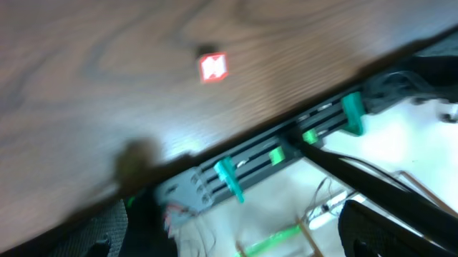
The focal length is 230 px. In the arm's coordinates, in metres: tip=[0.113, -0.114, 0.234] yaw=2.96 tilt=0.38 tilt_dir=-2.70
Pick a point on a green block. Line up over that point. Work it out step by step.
Green block: at (275, 154)
Spot straight below the gripper: (174, 113)
Error right in the image ≈ 0.149 m
Error up in the image ≈ -0.067 m
Image right, in the arm's axes = (cos(yaw), sin(yaw)) = (cos(2.96), sin(2.96)) = (-0.984, 0.181)
Image up, in the arm's axes = (-sin(yaw), cos(yaw)) = (-0.181, -0.984)
Move = error right × image right + error up × image up = 0.149 × (-0.984, 0.181) + (-0.067) × (-0.181, -0.984) = (-0.134, 0.093) m
Target = tip + move = (0.113, -0.114) + (-0.134, 0.093) = (-0.021, -0.021) m
Distance to move = √((-0.134)² + 0.093²) = 0.163 m
Lined up already (within 0.02 m)? 0.163 ≥ 0.02, so no
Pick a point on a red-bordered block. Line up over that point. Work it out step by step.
Red-bordered block: at (212, 63)
Spot straight below the gripper: (174, 113)
Error right in the image ≈ 0.046 m
Error up in the image ≈ 0.067 m
Image right, in the arm's axes = (cos(yaw), sin(yaw)) = (cos(2.96), sin(2.96)) = (-0.984, 0.181)
Image up, in the arm's axes = (-sin(yaw), cos(yaw)) = (-0.181, -0.984)
Move = error right × image right + error up × image up = 0.046 × (-0.984, 0.181) + 0.067 × (-0.181, -0.984) = (-0.057, -0.058) m
Target = tip + move = (0.113, -0.114) + (-0.057, -0.058) = (0.056, -0.172) m
Distance to move = √((-0.057)² + (-0.058)²) = 0.081 m
Lined up already (within 0.02 m)? 0.081 ≥ 0.02, so no
